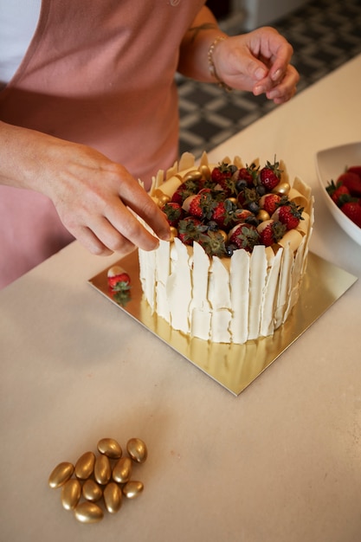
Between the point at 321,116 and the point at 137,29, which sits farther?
the point at 321,116

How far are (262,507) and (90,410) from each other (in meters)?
0.27

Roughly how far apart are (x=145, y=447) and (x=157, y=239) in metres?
0.28

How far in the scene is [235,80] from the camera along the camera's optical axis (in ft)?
3.55

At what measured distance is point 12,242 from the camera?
1.09 metres

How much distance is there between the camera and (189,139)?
2641 mm

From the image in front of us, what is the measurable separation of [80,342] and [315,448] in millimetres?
393

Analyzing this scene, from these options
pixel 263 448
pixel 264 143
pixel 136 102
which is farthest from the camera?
pixel 264 143

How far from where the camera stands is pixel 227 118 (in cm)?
279

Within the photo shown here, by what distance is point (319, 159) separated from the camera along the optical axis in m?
1.08

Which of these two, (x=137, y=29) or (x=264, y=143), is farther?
(x=264, y=143)

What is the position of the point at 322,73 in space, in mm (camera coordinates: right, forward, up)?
(893, 3160, 1244)

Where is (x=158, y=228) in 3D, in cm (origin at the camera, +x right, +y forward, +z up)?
(-3, 68, 6)

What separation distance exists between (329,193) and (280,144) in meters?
0.26

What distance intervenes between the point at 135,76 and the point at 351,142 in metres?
0.50

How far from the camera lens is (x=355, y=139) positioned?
4.11ft

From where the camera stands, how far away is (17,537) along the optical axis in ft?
1.98

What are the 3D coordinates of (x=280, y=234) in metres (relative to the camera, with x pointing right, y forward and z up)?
(0.15, 0.75, 0.05)

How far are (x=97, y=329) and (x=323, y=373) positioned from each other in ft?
1.21

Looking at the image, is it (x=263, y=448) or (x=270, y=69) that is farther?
(x=270, y=69)

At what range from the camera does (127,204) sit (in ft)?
2.14

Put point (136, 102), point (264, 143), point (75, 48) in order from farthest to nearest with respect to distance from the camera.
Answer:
1. point (264, 143)
2. point (136, 102)
3. point (75, 48)

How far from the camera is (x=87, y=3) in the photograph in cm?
83
